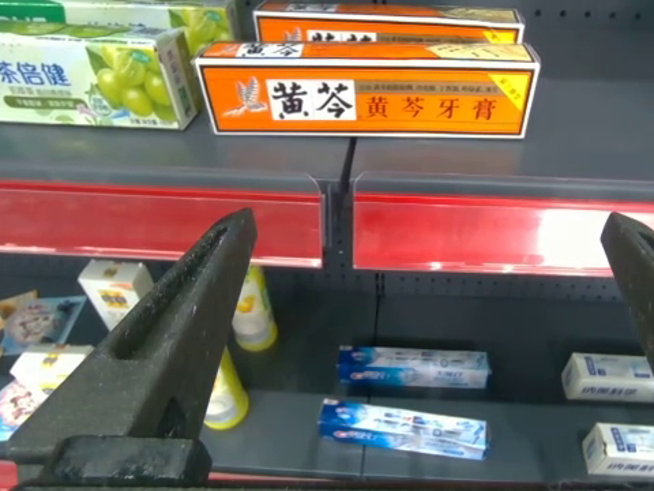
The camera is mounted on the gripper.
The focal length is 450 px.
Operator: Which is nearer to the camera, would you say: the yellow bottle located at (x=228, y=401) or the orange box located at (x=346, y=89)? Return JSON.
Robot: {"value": "orange box"}
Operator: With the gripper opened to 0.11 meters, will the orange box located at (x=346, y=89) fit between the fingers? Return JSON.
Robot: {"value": true}
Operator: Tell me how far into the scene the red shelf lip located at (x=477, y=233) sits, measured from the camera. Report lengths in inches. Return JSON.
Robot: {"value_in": 9.5}
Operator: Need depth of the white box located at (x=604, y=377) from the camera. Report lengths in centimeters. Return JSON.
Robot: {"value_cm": 58.0}
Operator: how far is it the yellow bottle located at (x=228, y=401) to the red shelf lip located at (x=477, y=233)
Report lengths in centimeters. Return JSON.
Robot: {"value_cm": 43.0}
